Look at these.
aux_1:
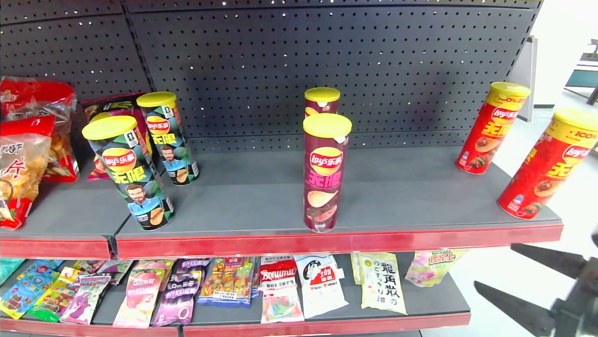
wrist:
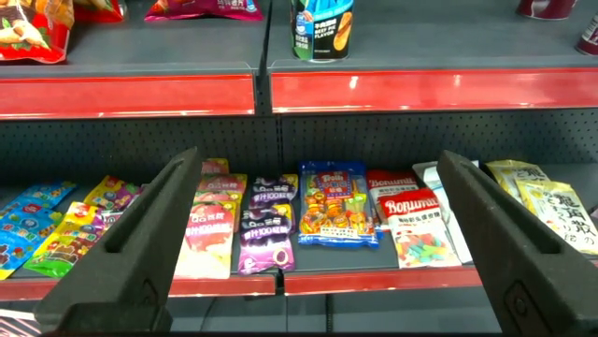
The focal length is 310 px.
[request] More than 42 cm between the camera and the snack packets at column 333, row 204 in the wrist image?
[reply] Yes
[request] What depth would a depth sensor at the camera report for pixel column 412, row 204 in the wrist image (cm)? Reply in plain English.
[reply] That's 64.9 cm.
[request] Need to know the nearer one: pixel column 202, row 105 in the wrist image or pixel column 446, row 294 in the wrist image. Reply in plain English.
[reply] Pixel column 202, row 105 in the wrist image is nearer the lens.
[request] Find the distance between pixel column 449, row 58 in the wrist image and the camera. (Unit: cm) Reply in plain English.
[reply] Depth: 31.4 cm.
